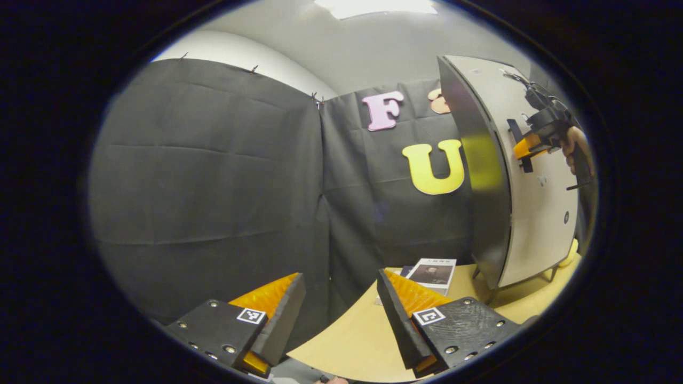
Ranking pixel x=210, y=233 and pixel x=415, y=292 by depth, the farther comes out as pixel x=210, y=233.
From pixel x=417, y=144 to pixel x=383, y=298 it is 104.5 centimetres.
Looking through the camera, pixel x=238, y=93 is about 68.5 centimetres away.
The camera is separated from pixel x=246, y=176 by 71.6 centimetres.
In camera coordinates, pixel x=417, y=144 has a depth of 94.4 centimetres.
